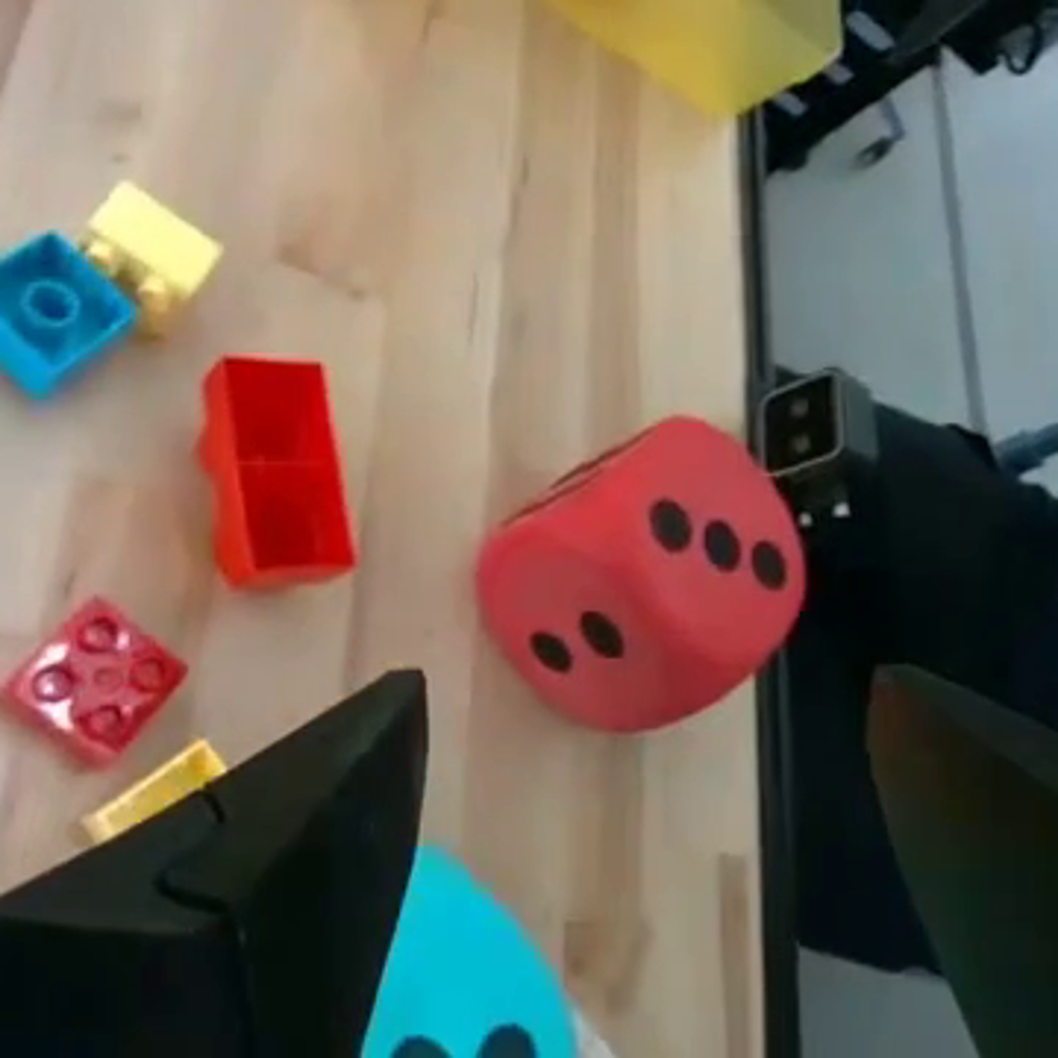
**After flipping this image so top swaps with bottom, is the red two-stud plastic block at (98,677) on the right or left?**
Left.

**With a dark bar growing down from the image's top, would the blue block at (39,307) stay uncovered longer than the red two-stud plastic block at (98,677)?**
No.

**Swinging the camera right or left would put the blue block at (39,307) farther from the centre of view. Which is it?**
Right.

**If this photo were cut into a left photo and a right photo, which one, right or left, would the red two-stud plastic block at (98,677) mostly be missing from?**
Right.

